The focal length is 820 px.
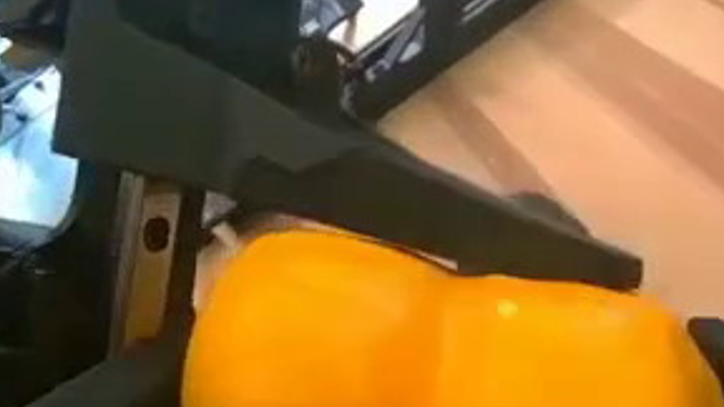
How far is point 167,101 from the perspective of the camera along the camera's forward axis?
0.374 ft

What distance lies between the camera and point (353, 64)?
57.5cm

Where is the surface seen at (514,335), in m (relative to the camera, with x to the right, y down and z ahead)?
(0.015, 0.013, 0.081)

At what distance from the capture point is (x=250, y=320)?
8.2 centimetres

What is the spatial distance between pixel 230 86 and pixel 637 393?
0.219ft

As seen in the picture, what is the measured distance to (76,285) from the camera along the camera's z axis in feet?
0.443

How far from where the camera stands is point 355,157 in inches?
4.26

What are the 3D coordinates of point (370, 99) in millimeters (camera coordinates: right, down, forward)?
(6, -70, 548)

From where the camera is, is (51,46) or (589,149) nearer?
(51,46)

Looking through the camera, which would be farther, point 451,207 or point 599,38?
point 599,38

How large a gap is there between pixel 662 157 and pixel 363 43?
0.973 feet

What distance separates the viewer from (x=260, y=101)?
0.367ft

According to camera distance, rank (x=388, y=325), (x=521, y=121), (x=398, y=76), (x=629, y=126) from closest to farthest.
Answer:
(x=388, y=325) → (x=629, y=126) → (x=521, y=121) → (x=398, y=76)

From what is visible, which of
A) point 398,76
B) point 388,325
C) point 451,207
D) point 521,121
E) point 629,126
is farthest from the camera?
point 398,76

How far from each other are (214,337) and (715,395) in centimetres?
5.3

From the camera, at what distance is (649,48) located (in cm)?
43.2

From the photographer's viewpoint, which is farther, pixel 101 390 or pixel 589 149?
pixel 589 149

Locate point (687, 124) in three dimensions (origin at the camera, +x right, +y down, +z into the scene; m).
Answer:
(0.151, -0.037, 0.374)

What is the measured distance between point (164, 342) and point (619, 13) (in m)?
0.433

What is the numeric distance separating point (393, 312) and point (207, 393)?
2.0 centimetres

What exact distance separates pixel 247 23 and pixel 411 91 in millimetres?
414

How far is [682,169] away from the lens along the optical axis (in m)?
0.357

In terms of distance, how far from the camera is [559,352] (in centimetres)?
7.9
